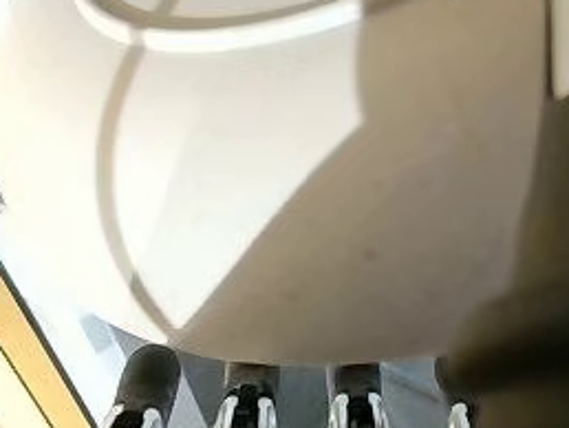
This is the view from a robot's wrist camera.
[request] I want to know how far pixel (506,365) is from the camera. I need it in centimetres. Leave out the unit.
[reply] 5.5
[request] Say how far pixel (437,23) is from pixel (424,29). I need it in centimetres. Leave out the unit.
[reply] 0.2
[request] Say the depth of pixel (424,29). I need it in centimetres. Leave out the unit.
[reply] 9.6
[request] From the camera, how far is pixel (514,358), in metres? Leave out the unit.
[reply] 0.054
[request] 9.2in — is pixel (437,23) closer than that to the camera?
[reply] yes
